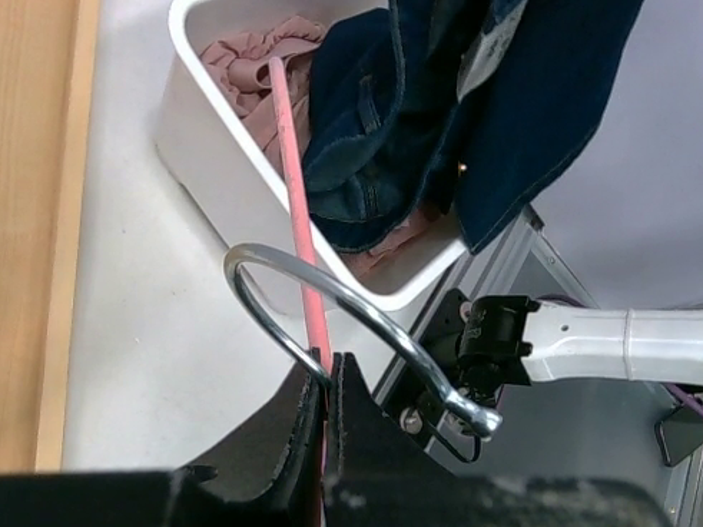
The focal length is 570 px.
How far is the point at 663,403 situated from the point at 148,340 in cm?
80.4

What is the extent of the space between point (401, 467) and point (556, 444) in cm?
73.1

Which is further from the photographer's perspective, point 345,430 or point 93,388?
point 93,388

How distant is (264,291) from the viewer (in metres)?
0.53

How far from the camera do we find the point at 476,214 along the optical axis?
1.411 ft

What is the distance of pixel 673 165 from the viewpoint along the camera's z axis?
67.0cm

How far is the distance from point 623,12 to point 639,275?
23.39 inches

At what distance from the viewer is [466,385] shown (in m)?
0.58

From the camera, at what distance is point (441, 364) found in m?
0.61

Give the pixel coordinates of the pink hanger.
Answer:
(301,237)

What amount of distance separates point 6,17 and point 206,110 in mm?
239

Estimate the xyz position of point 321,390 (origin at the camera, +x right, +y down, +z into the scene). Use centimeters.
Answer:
(-0.6, 2.6, 11.5)

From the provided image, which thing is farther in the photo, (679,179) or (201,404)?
(679,179)

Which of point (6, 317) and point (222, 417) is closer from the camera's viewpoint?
point (6, 317)

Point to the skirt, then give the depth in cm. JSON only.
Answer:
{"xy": [241, 62], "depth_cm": 47.6}

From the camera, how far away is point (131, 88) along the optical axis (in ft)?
1.79

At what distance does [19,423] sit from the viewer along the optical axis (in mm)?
409

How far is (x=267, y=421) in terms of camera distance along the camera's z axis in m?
0.10

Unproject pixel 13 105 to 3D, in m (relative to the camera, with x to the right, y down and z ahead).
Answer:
(-0.284, -0.132, 0.478)
